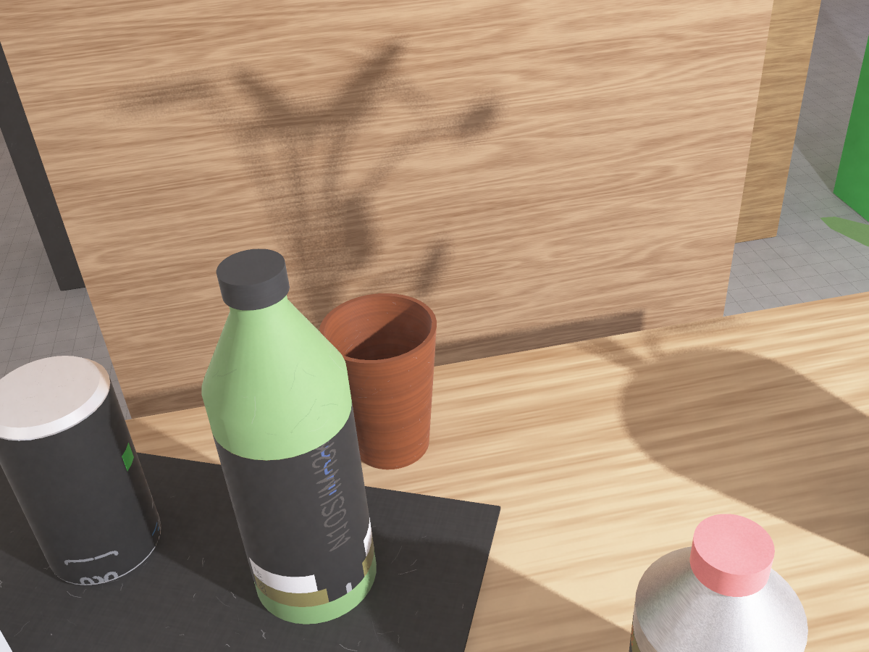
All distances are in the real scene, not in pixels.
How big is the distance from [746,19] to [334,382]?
0.705 m

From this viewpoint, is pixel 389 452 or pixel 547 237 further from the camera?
pixel 547 237

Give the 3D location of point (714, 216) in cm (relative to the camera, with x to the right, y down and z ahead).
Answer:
(32.8, -12.8, 104.7)

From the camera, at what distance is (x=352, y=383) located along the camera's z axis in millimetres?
532

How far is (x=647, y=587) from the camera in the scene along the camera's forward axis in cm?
37.4

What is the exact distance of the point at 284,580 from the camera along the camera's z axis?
0.465 m

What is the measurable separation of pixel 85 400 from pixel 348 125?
50.5 cm

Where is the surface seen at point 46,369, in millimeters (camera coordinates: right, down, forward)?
(-209, 24, 482)

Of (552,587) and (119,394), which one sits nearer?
(552,587)

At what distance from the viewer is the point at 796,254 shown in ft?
6.170

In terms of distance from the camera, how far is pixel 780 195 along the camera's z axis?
187.7 centimetres

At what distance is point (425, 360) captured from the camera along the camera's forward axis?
0.534m

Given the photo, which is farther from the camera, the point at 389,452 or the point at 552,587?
the point at 389,452

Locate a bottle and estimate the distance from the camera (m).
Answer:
(288,447), 0.410 m

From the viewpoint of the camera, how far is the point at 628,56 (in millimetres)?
911

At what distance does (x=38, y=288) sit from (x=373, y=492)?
1630 millimetres

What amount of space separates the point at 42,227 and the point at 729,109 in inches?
56.23

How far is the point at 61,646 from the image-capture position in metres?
0.484
